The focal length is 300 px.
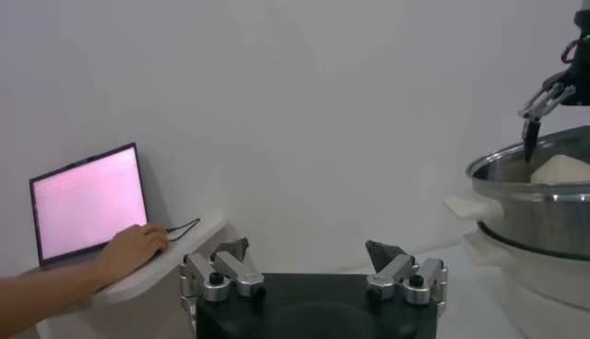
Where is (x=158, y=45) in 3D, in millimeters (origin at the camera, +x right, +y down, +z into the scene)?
(-339, -306, 738)

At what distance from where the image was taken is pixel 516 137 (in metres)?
0.632

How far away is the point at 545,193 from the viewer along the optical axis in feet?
0.928

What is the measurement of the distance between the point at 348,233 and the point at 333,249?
5.5cm

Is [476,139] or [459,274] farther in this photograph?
[476,139]

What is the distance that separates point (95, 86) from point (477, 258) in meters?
0.919

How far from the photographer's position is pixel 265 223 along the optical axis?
0.758 meters

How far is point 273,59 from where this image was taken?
693 millimetres

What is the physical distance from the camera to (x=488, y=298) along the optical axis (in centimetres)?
47.8

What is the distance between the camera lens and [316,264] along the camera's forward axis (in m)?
0.747

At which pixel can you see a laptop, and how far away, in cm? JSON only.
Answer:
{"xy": [88, 200], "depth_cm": 79.2}

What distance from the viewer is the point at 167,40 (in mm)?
732

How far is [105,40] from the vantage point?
29.94 inches

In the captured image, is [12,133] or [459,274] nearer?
[459,274]

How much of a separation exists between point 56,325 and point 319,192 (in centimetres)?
87.0

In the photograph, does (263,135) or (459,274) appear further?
(263,135)

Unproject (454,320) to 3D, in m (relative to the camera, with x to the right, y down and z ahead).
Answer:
(0.240, 0.228, 0.458)

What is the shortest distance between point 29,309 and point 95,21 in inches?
27.49
